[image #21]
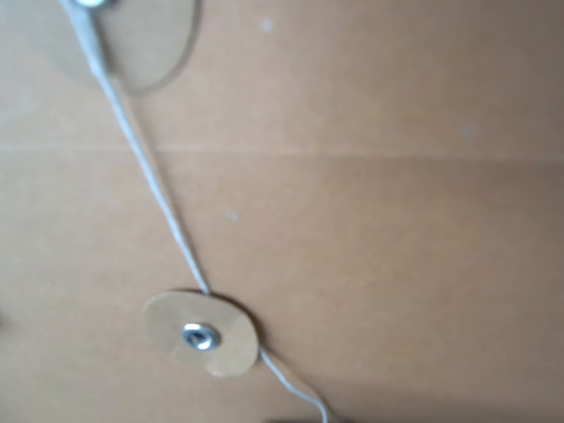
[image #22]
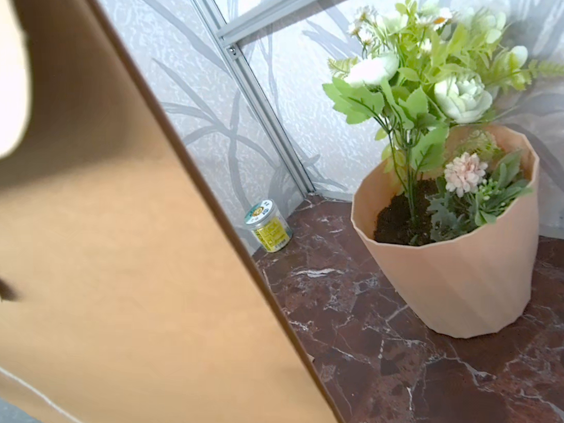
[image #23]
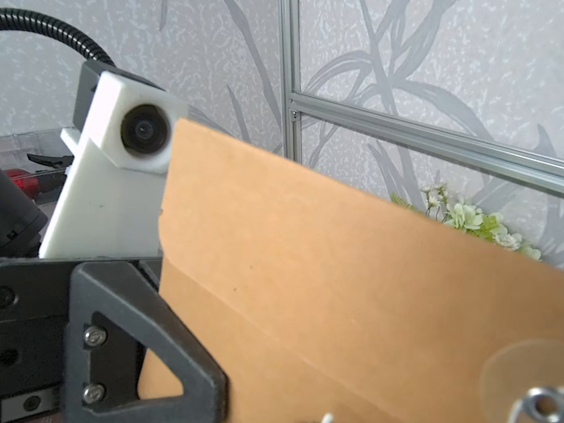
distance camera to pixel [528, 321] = 5.8 cm
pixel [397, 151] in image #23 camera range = 64.4 cm
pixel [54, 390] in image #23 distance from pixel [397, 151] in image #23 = 61.0 cm
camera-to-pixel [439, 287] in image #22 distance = 35.7 cm
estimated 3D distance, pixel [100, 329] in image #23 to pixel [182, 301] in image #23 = 4.1 cm
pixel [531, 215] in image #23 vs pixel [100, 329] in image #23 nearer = pixel [100, 329] in image #23
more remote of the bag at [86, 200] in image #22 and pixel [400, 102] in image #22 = pixel [400, 102] in image #22
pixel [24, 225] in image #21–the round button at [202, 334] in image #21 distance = 3.7 cm
